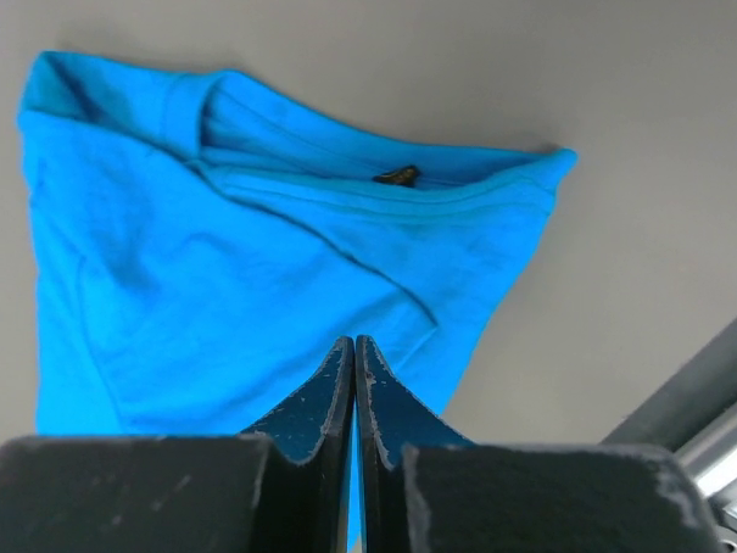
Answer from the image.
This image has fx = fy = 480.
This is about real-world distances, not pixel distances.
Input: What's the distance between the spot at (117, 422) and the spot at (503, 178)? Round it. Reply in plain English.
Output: It's about 10 inches.
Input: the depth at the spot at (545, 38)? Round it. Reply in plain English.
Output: 6 inches or so.
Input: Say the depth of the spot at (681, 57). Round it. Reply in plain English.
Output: The camera is 6 inches from the spot at (681, 57).
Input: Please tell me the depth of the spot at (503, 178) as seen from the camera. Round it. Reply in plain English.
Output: Approximately 6 inches.
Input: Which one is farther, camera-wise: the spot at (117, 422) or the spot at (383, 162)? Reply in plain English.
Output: It's the spot at (117, 422).
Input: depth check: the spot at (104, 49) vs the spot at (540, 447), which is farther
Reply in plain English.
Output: That's the spot at (104, 49).
